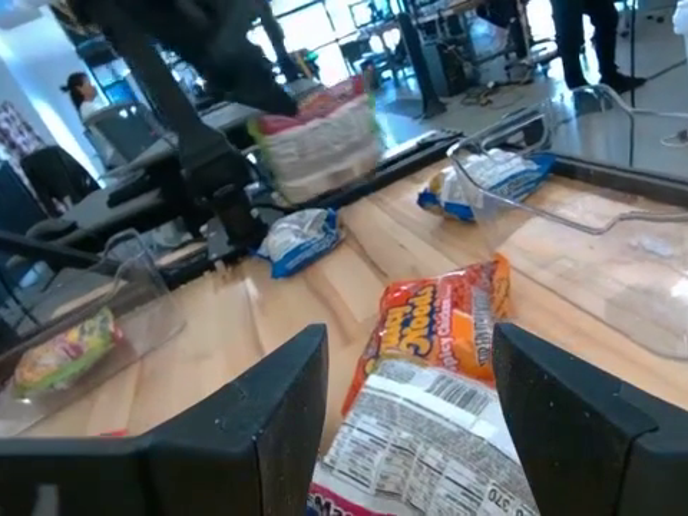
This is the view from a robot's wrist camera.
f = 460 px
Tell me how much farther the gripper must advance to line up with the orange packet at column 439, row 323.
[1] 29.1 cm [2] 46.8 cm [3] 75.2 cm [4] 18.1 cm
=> 4
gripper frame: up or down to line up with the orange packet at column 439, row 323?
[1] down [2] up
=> 1
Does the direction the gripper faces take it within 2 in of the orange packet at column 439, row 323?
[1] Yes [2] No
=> 2
